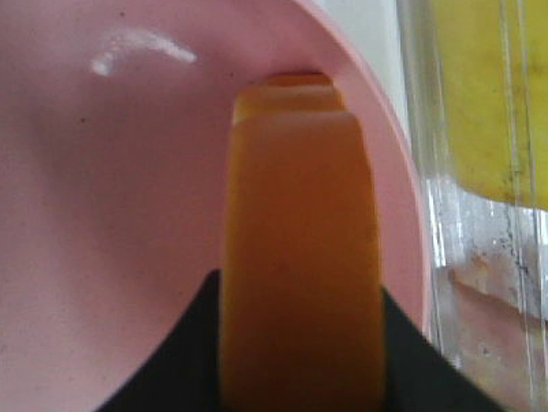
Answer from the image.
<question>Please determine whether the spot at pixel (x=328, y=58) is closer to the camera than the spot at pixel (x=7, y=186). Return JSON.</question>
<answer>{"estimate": false}</answer>
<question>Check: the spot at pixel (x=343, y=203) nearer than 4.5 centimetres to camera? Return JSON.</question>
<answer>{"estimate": false}</answer>
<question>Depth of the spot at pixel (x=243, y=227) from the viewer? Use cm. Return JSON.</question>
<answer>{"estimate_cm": 8.2}</answer>
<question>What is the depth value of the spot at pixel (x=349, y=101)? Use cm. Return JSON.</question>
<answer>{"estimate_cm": 19.7}</answer>
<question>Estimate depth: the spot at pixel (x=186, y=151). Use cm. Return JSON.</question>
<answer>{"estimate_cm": 18.6}</answer>
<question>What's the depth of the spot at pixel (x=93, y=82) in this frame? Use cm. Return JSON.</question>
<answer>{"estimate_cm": 16.7}</answer>
